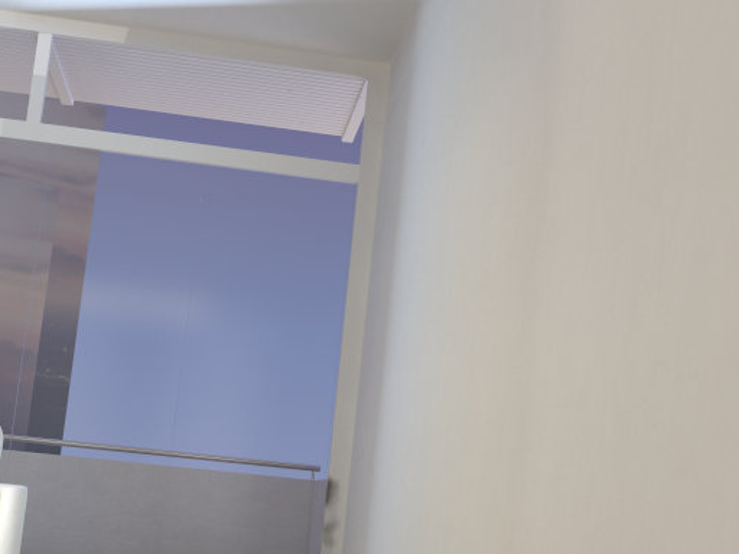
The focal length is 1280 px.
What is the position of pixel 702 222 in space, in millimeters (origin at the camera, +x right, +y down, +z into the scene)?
(661, -107, 2540)

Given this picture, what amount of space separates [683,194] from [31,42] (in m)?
6.91

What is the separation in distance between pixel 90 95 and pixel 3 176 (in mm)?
1711

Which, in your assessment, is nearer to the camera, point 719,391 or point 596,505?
point 719,391

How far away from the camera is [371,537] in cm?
679

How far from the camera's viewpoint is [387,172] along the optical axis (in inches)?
318

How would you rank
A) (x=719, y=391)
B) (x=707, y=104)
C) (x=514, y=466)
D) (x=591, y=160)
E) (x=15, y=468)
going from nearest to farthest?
(x=719, y=391)
(x=707, y=104)
(x=591, y=160)
(x=514, y=466)
(x=15, y=468)

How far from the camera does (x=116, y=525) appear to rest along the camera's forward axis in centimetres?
801

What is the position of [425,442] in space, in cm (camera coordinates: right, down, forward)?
(24, 71, 548)

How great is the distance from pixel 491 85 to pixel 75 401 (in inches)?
166

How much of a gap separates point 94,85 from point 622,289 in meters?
7.20

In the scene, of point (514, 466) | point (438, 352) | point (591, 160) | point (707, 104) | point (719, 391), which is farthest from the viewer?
point (438, 352)

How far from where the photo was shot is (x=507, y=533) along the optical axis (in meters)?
3.82

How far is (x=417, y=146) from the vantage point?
6827mm

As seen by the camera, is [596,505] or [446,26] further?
[446,26]

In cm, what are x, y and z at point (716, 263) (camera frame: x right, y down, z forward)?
(66, -3, 244)

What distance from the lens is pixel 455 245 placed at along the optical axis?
5.31m

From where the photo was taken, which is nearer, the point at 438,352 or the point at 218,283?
the point at 438,352

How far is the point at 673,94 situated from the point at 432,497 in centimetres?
270

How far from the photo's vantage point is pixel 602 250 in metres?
3.20

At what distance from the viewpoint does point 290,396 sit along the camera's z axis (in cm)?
828

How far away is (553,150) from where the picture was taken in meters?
3.83

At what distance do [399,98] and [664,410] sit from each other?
551cm
